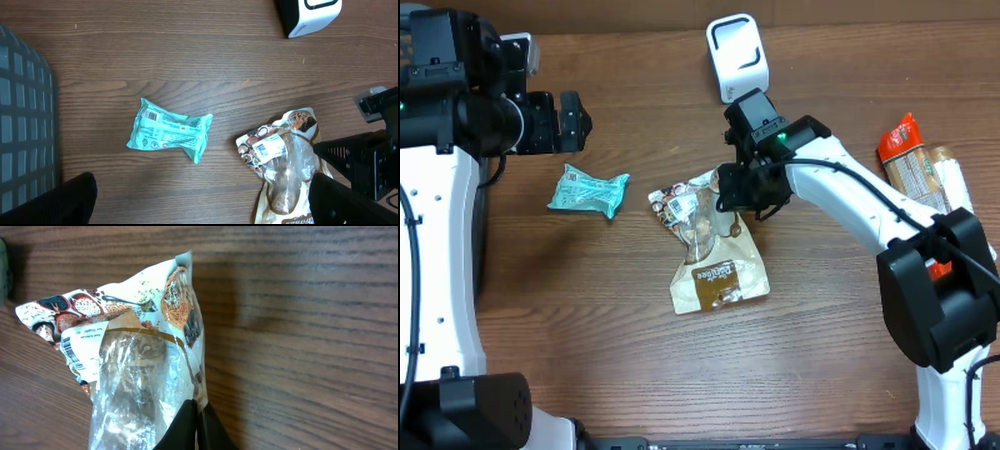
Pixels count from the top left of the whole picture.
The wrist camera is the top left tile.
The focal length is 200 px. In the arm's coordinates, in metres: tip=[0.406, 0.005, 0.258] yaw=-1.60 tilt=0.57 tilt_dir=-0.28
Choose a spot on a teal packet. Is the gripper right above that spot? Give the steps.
Teal packet: pixel (169, 128)
Going straight down, the gripper lands at: (175, 147)
Gap right in the image ≈ -0.011 m
Gap up in the image ≈ 0.030 m
Image right, in the arm's axes = (cos(yaw), sin(yaw)) = (cos(-1.60), sin(-1.60)) = (-0.029, -1.000)
Image up, in the arm's axes = (-sin(yaw), cos(yaw)) = (1.000, -0.029)
Move = gap right × image right + gap up × image up = -0.011 × (-0.029, -1.000) + 0.030 × (1.000, -0.029) = (0.030, 0.010) m
Goal = tip + move = (0.406, 0.005) + (0.030, 0.010) = (0.436, 0.015) m
Distance to move = √(0.030² + 0.010²) = 0.032 m
Lined up (within 0.02 m)? 0.032 ≥ 0.02, so no
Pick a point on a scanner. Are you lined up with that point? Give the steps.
Scanner: pixel (309, 12)
Going straight down, the gripper lands at: (175, 147)
Gap right in the image ≈ 0.223 m
Gap up in the image ≈ 0.235 m
Image right, in the arm's axes = (cos(yaw), sin(yaw)) = (cos(-1.60), sin(-1.60)) = (-0.029, -1.000)
Image up, in the arm's axes = (-sin(yaw), cos(yaw)) = (1.000, -0.029)
Move = gap right × image right + gap up × image up = 0.223 × (-0.029, -1.000) + 0.235 × (1.000, -0.029) = (0.229, -0.230) m
Goal = tip + move = (0.406, 0.005) + (0.229, -0.230) = (0.635, -0.225) m
Distance to move = √(0.229² + (-0.230)²) = 0.325 m
Lined up (within 0.02 m)? 0.325 ≥ 0.02, so no
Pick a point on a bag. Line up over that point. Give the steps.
Bag: pixel (282, 165)
Going straight down, the gripper lands at: (175, 147)
Gap right in the image ≈ 0.195 m
Gap up in the image ≈ -0.032 m
Image right, in the arm's axes = (cos(yaw), sin(yaw)) = (cos(-1.60), sin(-1.60)) = (-0.029, -1.000)
Image up, in the arm's axes = (-sin(yaw), cos(yaw)) = (1.000, -0.029)
Move = gap right × image right + gap up × image up = 0.195 × (-0.029, -1.000) + (-0.032) × (1.000, -0.029) = (-0.038, -0.194) m
Goal = tip + move = (0.406, 0.005) + (-0.038, -0.194) = (0.368, -0.189) m
Distance to move = √((-0.038)² + (-0.194)²) = 0.198 m
Lined up to begin with (within 0.02 m)? 0.198 ≥ 0.02, so no
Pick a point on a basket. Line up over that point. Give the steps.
Basket: pixel (24, 124)
Going straight down, the gripper lands at: (175, 147)
Gap right in the image ≈ -0.180 m
Gap up in the image ≈ 0.031 m
Image right, in the arm's axes = (cos(yaw), sin(yaw)) = (cos(-1.60), sin(-1.60)) = (-0.029, -1.000)
Image up, in the arm's axes = (-sin(yaw), cos(yaw)) = (1.000, -0.029)
Move = gap right × image right + gap up × image up = -0.180 × (-0.029, -1.000) + 0.031 × (1.000, -0.029) = (0.036, 0.179) m
Goal = tip + move = (0.406, 0.005) + (0.036, 0.179) = (0.442, 0.184) m
Distance to move = √(0.036² + 0.179²) = 0.183 m
Lined up to begin with (within 0.02 m)? 0.183 ≥ 0.02, so no
